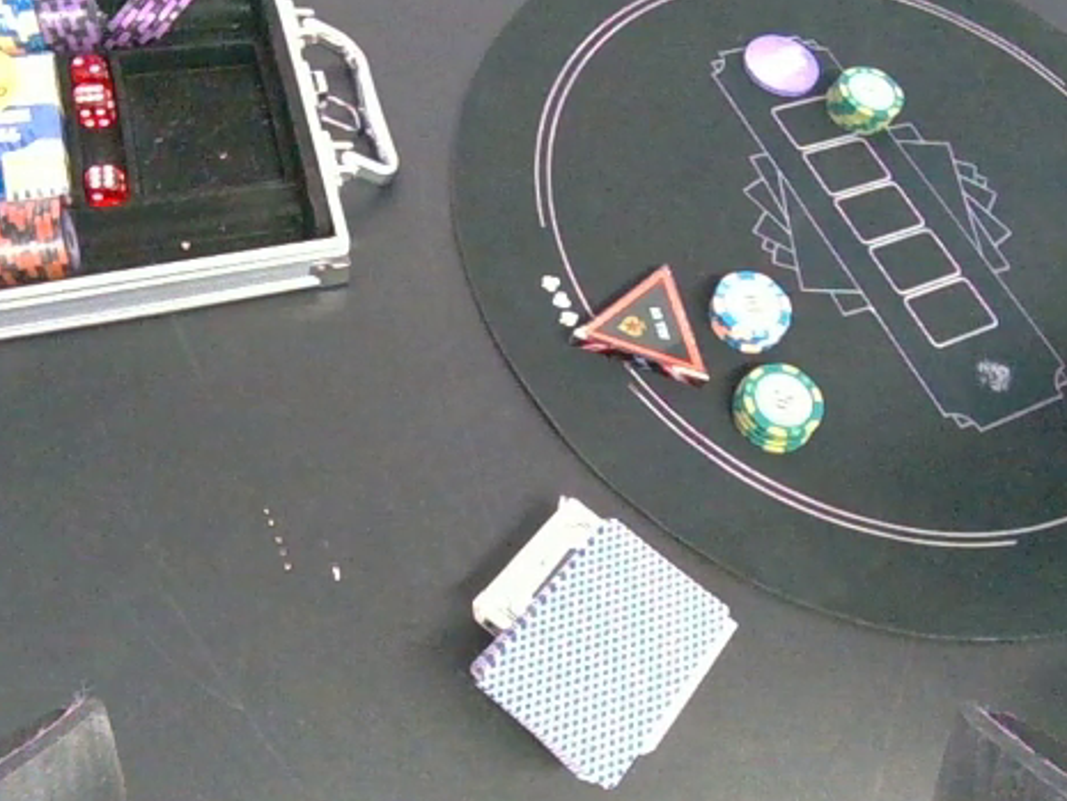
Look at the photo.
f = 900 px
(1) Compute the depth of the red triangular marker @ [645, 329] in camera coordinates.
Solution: The z-distance from the camera to the red triangular marker @ [645, 329] is 0.441 m.
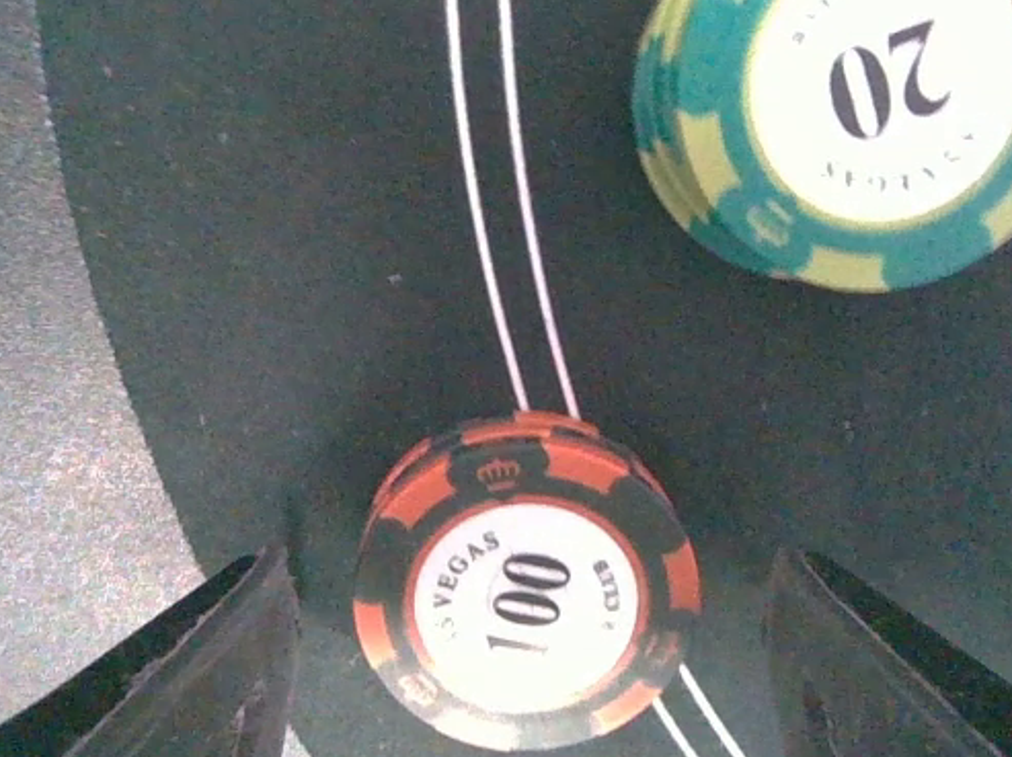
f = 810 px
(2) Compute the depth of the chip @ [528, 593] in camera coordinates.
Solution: The z-distance from the camera to the chip @ [528, 593] is 0.091 m.
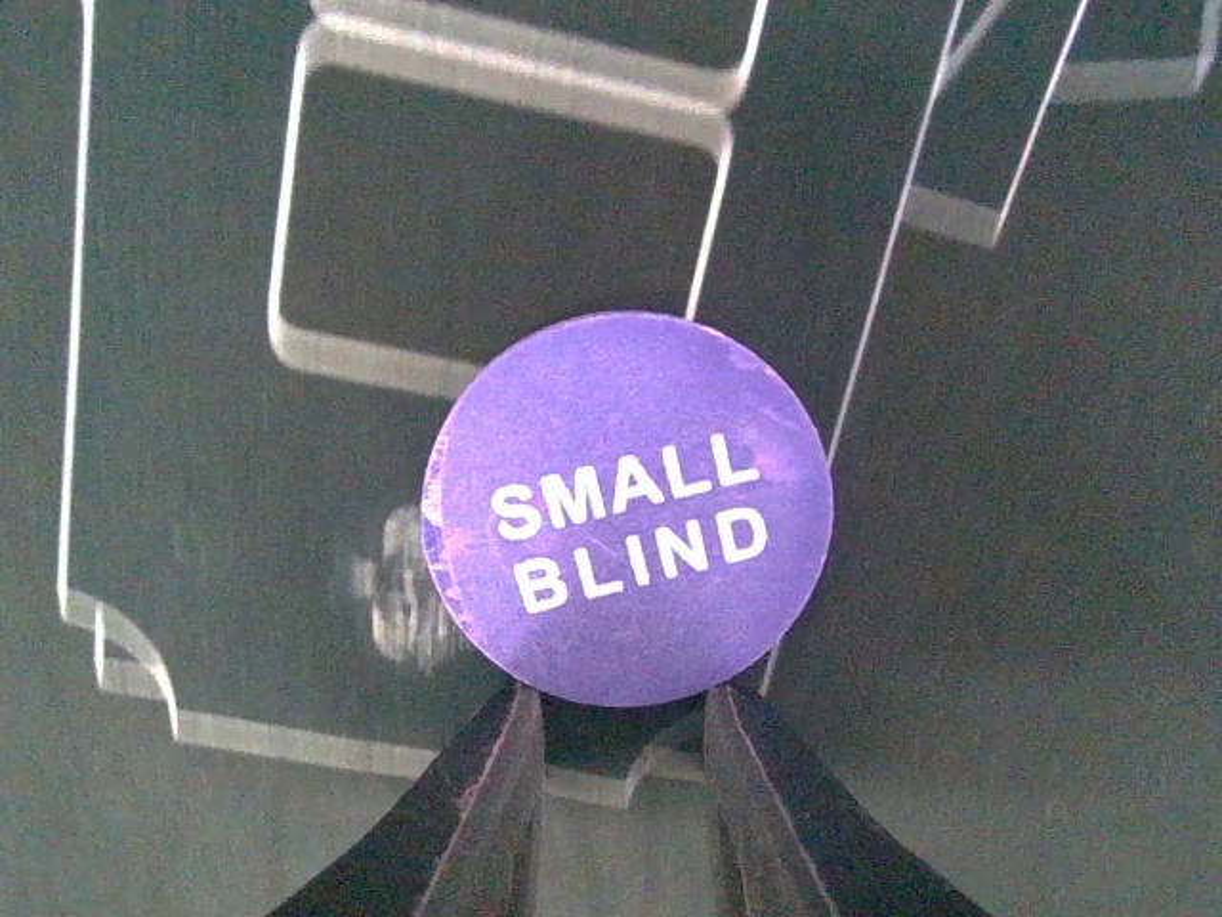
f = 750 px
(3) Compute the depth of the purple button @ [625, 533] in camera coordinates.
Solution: The z-distance from the camera to the purple button @ [625, 533] is 0.082 m.
